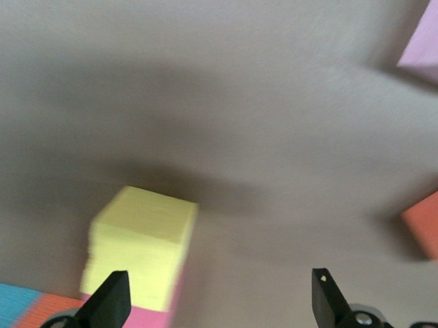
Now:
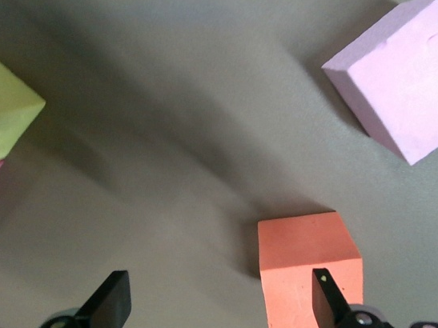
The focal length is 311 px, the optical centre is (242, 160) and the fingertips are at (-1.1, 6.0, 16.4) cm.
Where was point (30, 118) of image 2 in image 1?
[195, 220]
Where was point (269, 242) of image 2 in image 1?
[431, 225]
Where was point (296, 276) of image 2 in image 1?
out of view
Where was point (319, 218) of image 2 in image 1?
out of view
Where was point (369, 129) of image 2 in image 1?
out of view
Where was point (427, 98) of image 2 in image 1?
out of view
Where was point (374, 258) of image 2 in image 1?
out of view
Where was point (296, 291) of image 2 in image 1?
out of view
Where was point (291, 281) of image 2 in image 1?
out of view
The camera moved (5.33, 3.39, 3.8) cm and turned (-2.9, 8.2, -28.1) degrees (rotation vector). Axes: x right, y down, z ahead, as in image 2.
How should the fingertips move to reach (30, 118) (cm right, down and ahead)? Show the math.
In image 1: (195, 220)
Lens distortion: small
With the camera's turn undone = (195, 220) rotated by (2.9, -8.2, 28.1) degrees = (130, 165)
Parallax in x = 130 - 30 = 100 px
Pixels from centre = 130 - 242 = -112 px
Depth = (focal length * move right - pixels from centre * move ahead) / parallax = (311 * 5.33 - (-112) * 3.8) / 100 = (1657.63 - (-425.6)) / 100 = 2083.23 / 100 = 20.8 cm
Right of the camera: about -14.3 cm
Down from the camera: about -2.9 cm
Offset = (right, down, depth) - fingertips = (-14.3, -2.9, 20.8) - (-1.1, 6.0, 16.4) = (-13.2, -8.9, 4.4) cm
Between the fingers? no
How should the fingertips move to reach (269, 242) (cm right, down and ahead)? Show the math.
In image 1: (431, 225)
Lens distortion: small
With the camera's turn undone = (431, 225) rotated by (2.9, -8.2, 28.1) degrees = (330, 270)
Parallax in x = 330 - 269 = 61 px
Pixels from centre = 330 - 242 = 88 px
Depth = (focal length * move right - pixels from centre * move ahead) / parallax = (311 * 5.33 - 88 * 3.8) / 61 = (1657.63 - 334.4) / 61 = 1323.23 / 61 = 21.7 cm
Right of the camera = (x - centre x) * depth / focal length = (269 - 242) * 21.7 / 311 = 1.9 cm
Down from the camera = (y - centre y) * depth / focal length = (242 - 160) * 21.7 / 311 = 5.7 cm
Offset = (right, down, depth) - fingertips = (1.9, 5.7, 21.7) - (-1.1, 6.0, 16.4) = (3.0, -0.3, 5.3) cm
Between the fingers? no
